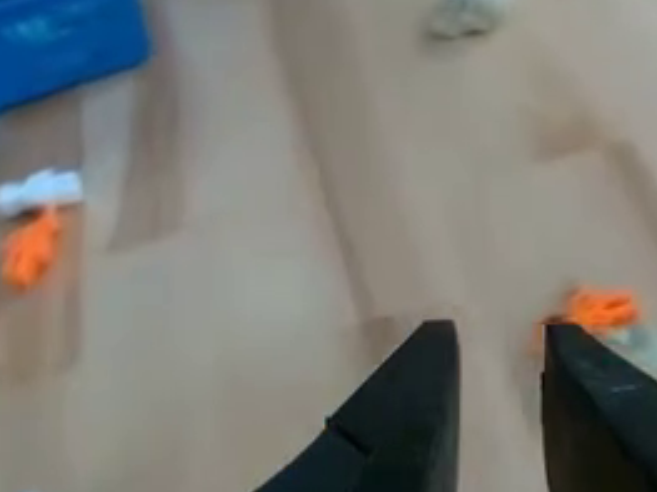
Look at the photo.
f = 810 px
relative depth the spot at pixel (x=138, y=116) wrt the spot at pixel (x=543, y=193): 76 mm
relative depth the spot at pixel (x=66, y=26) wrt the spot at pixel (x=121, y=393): 79 mm
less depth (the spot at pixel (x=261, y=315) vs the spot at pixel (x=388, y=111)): the spot at pixel (x=261, y=315)
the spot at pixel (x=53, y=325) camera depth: 317 mm
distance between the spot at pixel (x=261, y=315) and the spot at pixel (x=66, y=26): 168 mm
